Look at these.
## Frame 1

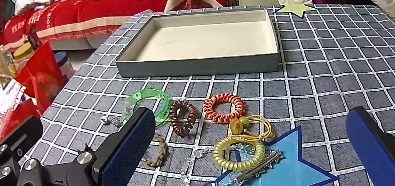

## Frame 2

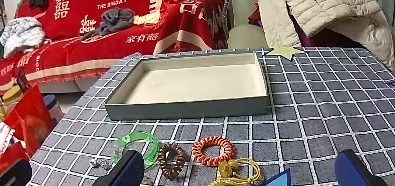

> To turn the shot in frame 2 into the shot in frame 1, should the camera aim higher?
no
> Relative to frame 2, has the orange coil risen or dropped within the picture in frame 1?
risen
